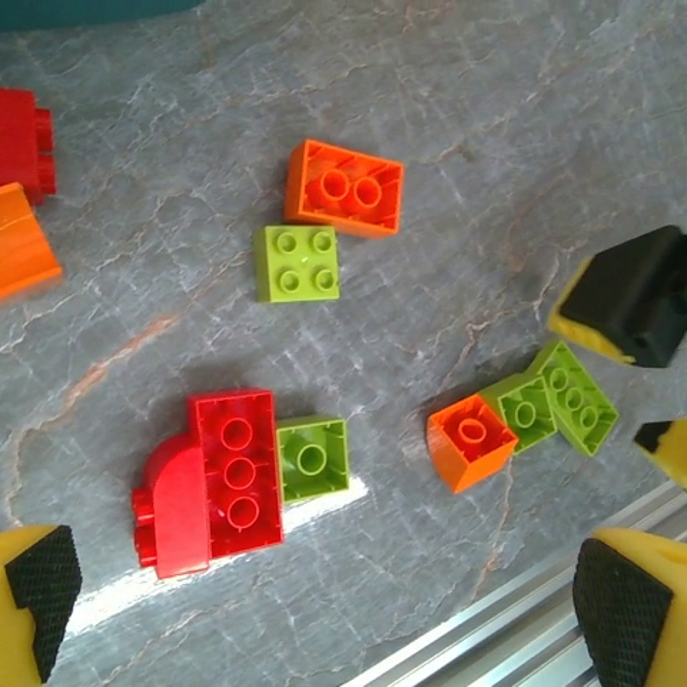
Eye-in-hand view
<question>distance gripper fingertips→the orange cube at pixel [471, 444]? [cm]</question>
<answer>19.0 cm, roughly.</answer>
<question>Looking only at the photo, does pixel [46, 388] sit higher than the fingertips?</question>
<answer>Yes.</answer>
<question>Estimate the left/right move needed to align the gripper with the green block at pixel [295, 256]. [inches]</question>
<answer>It's 0.5 in to the left.</answer>
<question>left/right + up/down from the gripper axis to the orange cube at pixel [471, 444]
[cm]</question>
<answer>Shift 6.9 cm to the right and 8.8 cm down.</answer>
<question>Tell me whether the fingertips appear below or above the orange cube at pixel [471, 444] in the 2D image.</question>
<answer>The fingertips appear below the orange cube at pixel [471, 444] in the 2D image.</answer>
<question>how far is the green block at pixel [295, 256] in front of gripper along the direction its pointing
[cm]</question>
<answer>About 16.0 cm, forward only.</answer>
